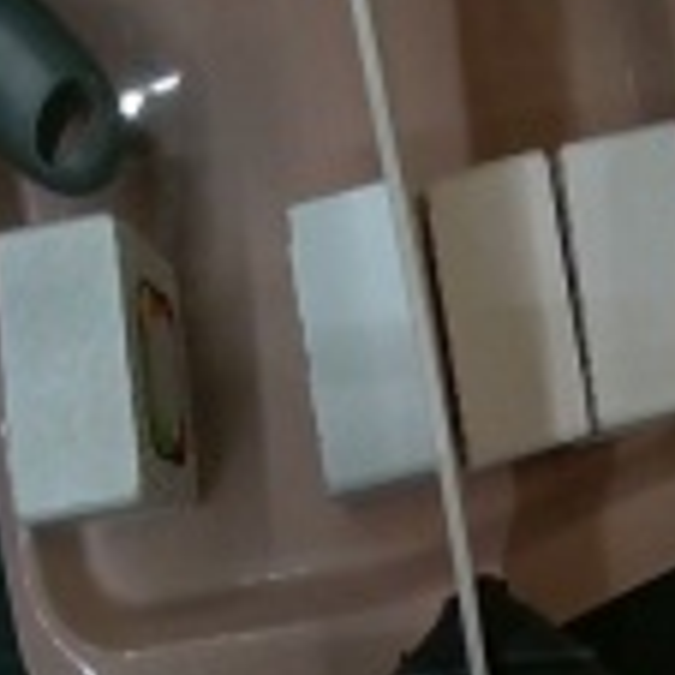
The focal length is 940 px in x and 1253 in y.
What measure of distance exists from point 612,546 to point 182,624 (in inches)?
3.38

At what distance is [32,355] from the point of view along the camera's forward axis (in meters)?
0.16

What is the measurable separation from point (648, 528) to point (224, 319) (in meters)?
0.09

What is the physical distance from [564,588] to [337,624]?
4.5cm

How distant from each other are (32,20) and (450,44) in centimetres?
8.1

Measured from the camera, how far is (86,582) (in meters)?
0.19

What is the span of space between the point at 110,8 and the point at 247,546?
8.9cm

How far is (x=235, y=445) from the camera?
0.642 ft

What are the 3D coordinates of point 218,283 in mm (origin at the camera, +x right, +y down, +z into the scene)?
(-24, -8, 200)

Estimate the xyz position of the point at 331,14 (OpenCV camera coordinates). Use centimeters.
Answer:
(-0.1, -5.0, 20.6)

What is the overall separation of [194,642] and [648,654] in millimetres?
94

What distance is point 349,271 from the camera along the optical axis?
6.47 inches

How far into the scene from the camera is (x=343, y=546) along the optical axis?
191mm

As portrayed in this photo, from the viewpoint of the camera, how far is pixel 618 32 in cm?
19.6

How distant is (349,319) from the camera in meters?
0.16

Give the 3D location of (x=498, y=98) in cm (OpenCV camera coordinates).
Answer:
(3.4, -3.7, 20.0)

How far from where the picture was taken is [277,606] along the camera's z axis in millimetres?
187

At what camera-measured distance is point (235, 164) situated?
0.665 ft
